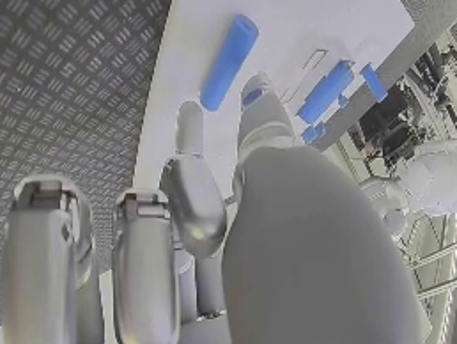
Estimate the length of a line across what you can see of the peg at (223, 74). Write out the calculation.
Physical size ≈ 5.5 cm
Opposite edges: (208, 110), (249, 18)
Size in the image = √((249 − 208)² + (110 − 18)²) = 101 px
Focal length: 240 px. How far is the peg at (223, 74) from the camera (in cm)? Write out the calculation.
Distance from the camera = focal length × physical size ÷ size in the image = 240 × 5.5 ÷ 101 = 13.1 cm
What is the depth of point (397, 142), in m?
1.377
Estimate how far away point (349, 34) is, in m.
0.210
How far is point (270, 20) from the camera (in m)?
0.144
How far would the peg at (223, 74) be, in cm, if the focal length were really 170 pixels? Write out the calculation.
Distance from the camera = focal length × physical size ÷ size in the image = 170 × 5.5 ÷ 101 = 9.3 cm
